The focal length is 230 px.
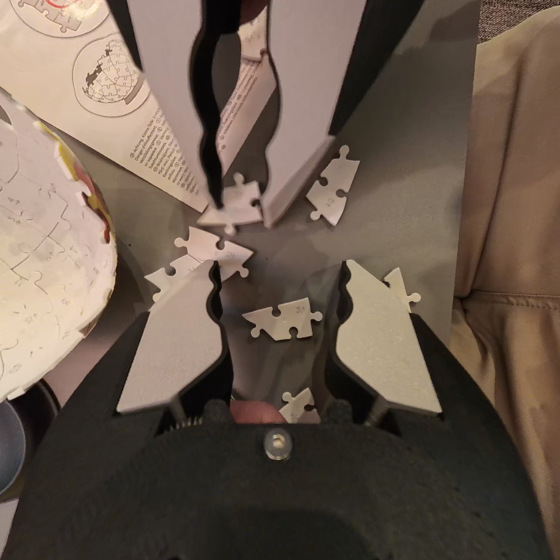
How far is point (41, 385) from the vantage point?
0.472 ft

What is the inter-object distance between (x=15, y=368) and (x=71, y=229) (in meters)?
0.078

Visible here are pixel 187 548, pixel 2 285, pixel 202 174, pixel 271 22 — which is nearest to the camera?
pixel 187 548

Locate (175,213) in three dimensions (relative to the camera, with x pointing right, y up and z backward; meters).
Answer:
(-0.065, 0.041, -0.146)

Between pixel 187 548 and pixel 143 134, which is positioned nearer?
pixel 187 548

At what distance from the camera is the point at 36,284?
0.462 feet

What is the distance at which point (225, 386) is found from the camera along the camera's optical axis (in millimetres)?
74

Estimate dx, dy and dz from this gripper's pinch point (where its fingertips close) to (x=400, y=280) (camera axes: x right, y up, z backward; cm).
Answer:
(7.4, -1.0, -0.1)

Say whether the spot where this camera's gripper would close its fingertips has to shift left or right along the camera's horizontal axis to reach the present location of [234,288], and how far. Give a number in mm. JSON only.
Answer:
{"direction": "left", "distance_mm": 29}

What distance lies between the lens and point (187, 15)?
7.1cm

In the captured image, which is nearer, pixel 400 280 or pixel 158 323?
pixel 158 323

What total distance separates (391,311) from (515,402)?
158 millimetres

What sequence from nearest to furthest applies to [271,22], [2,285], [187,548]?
1. [187,548]
2. [271,22]
3. [2,285]

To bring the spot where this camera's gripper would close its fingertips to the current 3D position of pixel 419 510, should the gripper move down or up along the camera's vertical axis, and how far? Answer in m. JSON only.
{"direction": "down", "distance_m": 0.050}

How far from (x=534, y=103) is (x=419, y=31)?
0.092 metres

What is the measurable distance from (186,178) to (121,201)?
4.3cm

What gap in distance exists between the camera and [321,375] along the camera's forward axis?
0.147 meters

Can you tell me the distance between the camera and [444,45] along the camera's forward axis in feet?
0.469

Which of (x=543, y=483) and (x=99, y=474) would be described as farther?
(x=543, y=483)

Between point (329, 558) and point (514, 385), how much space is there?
20.2 cm

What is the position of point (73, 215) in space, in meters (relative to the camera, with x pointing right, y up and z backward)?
(-0.119, 0.037, -0.135)

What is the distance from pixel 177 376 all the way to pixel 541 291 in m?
0.223

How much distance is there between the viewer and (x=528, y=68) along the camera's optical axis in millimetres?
160

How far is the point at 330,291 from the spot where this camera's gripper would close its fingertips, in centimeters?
3.6

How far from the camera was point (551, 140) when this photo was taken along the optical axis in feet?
0.500

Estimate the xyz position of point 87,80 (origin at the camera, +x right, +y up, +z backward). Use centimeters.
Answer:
(-11.8, 12.2, -14.4)

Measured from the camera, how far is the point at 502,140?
0.166 meters
